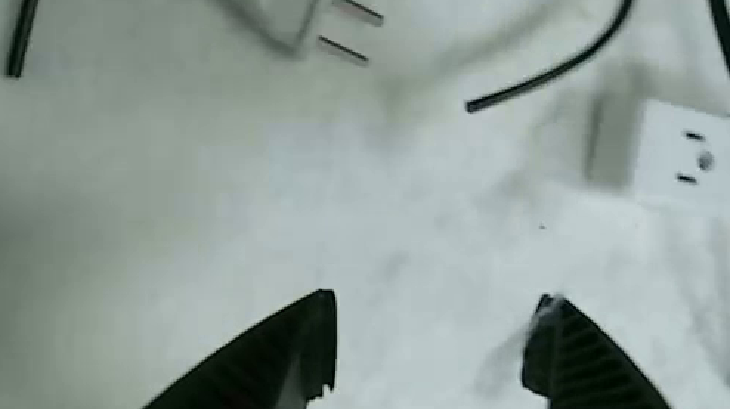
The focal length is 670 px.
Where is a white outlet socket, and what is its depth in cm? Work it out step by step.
Location: (661, 154)
Opposite edges: (668, 205), (681, 107)
Size in pixels = √((681 - 668)² + (205 - 107)²) = 99 px
Physical size ≈ 2.8 cm
Distance = focal length · physical size / size in pixels = 670 · 2.8 / 99 = 18.9 cm
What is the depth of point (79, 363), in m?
0.170
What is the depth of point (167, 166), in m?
0.174
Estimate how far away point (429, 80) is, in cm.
19.3
